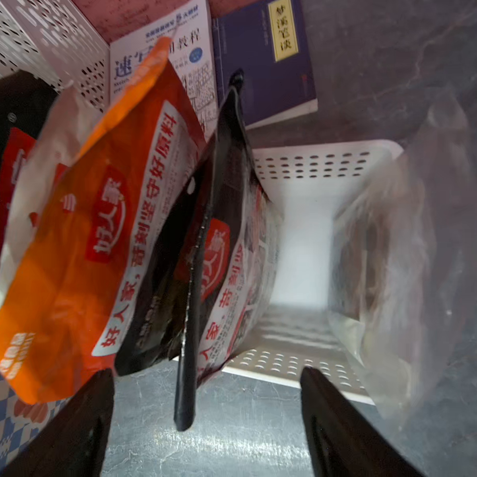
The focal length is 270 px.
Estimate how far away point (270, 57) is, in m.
0.370
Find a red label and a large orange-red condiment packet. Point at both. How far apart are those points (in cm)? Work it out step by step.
Red label: at (110, 212), depth ≈ 14.5 cm
Large orange-red condiment packet: at (52, 338), depth ≈ 13.1 cm
Difference across the image ≈ 6.3 cm
Depth difference = 14.5 - 13.1 = 1.4 cm
Straight-line distance = sqrt(difference across the image^2 + depth difference^2) = sqrt(6.3^2 + 1.4^2) = 6.5 cm
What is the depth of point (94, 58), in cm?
47.5
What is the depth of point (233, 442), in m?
0.320
